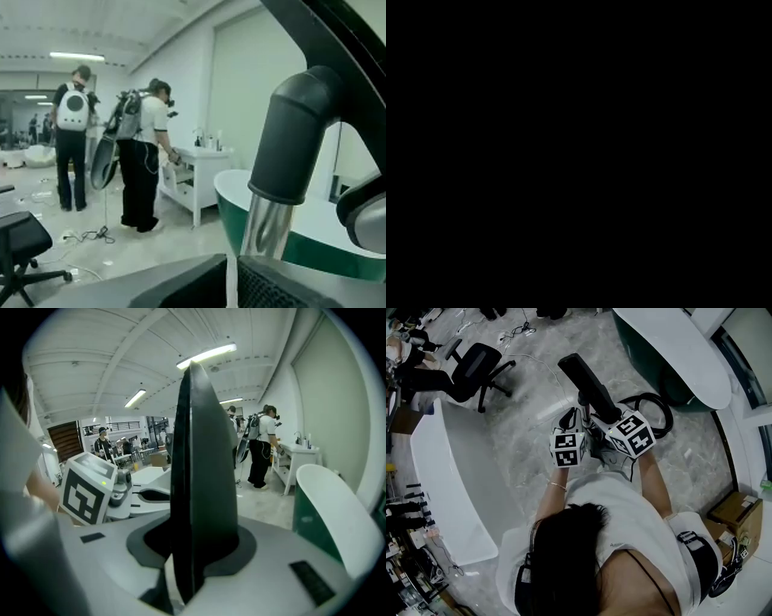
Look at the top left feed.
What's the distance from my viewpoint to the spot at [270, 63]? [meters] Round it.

1.71 meters

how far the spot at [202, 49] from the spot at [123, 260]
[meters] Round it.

2.67 meters

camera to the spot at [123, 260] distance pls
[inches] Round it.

49 inches

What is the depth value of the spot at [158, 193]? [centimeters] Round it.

257 centimeters

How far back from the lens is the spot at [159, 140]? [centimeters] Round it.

163 centimeters

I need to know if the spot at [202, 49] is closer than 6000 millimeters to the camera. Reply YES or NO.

YES

